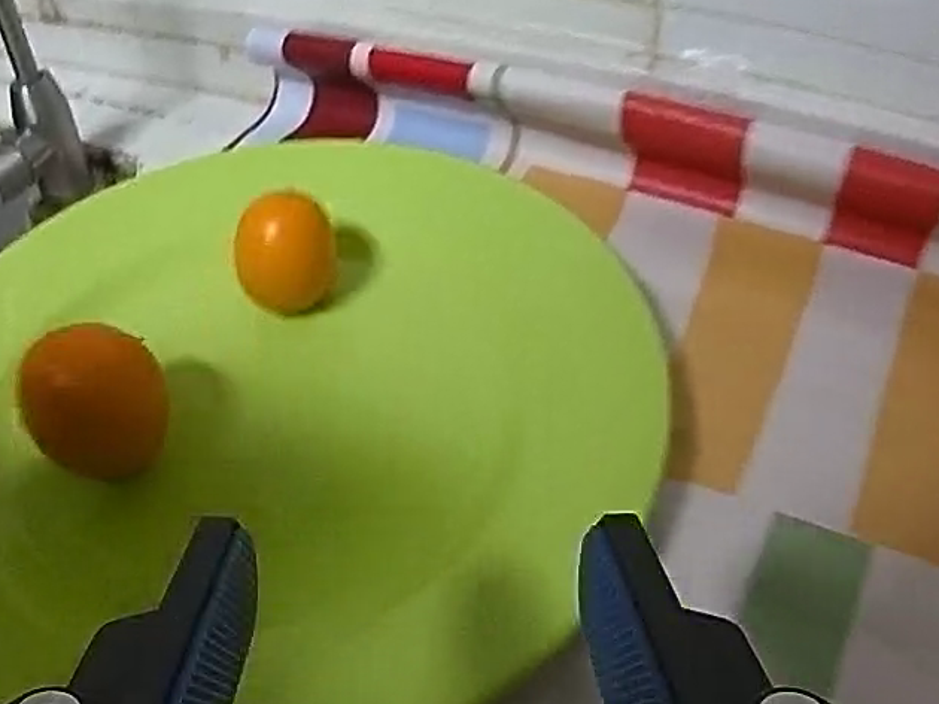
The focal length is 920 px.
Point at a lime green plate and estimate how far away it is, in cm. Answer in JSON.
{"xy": [416, 446], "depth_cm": 23.2}
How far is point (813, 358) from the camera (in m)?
0.24
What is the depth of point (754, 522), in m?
0.21
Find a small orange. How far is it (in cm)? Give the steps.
Position in the image: (93, 398)
Edges: (92, 322), (92, 478)
Span in the image = 478 − 322 = 156 px
Physical span ≈ 3.9 cm
Distance from the camera = focal length × physical span ÷ span in the image = 920 × 3.9 ÷ 156 = 23.0 cm
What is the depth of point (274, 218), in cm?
25.7
